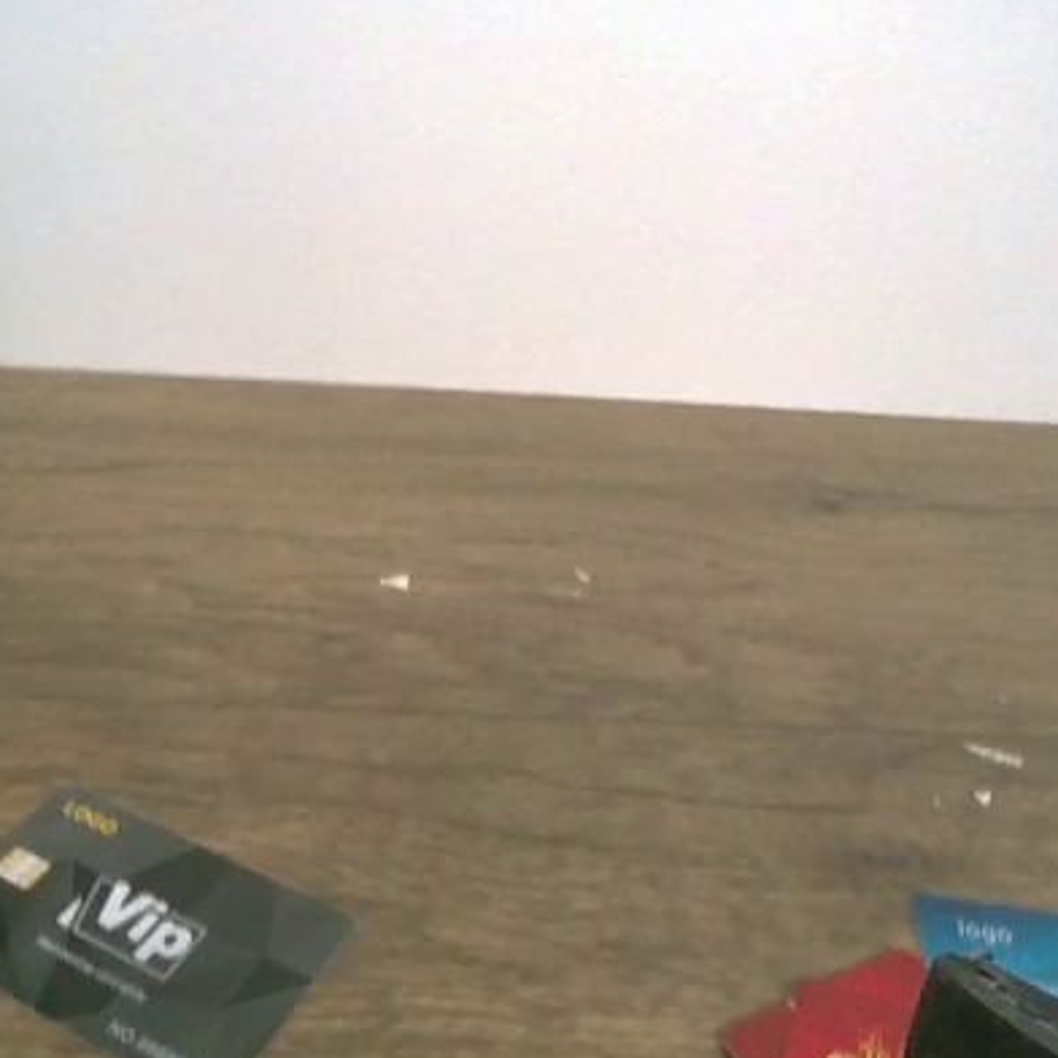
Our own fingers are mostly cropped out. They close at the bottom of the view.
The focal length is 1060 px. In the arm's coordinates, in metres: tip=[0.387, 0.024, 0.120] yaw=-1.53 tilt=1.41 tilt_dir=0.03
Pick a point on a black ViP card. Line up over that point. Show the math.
Black ViP card: at (147, 943)
Spot straight below the gripper: below the picture
Error right in the picture ≈ -0.053 m
Error up in the picture ≈ 0.095 m
Picture right, in the arm's axes = (cos(yaw), sin(yaw)) = (cos(-1.53), sin(-1.53)) = (0.041, -0.999)
Picture up, in the arm's axes = (-sin(yaw), cos(yaw)) = (0.999, 0.041)
Move = error right * picture right + error up * picture up = -0.053 * (0.041, -0.999) + 0.095 * (0.999, 0.041) = (0.093, 0.057) m
Target = tip + move = (0.387, 0.024) + (0.093, 0.057) = (0.480, 0.081) m
Distance to move = sqrt(0.093^2 + 0.057^2) = 0.109 m
Already lined up (within 0.02 m)? 0.109 >= 0.02, so no
